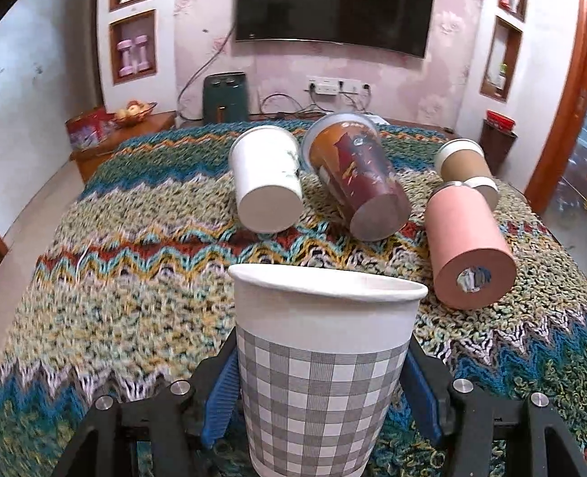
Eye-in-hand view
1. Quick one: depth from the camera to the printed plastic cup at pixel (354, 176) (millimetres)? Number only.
214
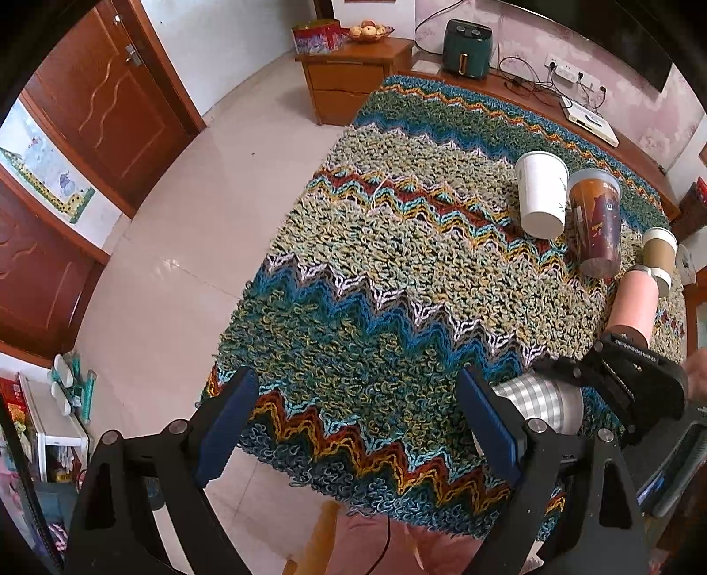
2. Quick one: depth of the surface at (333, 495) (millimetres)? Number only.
199
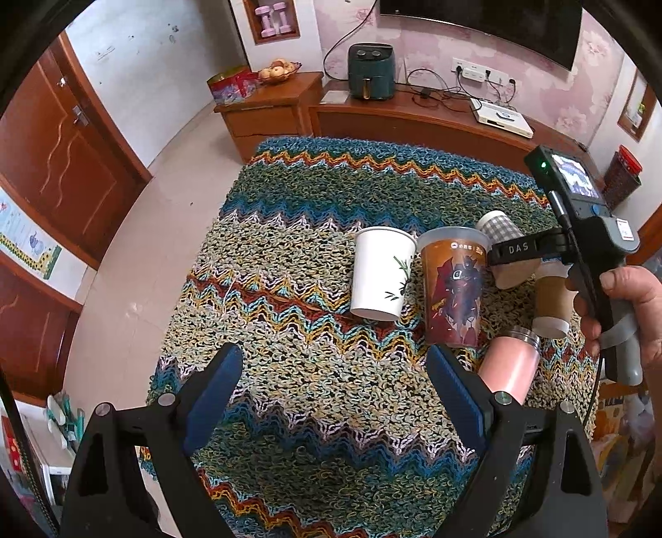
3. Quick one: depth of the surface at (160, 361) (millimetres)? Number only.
292
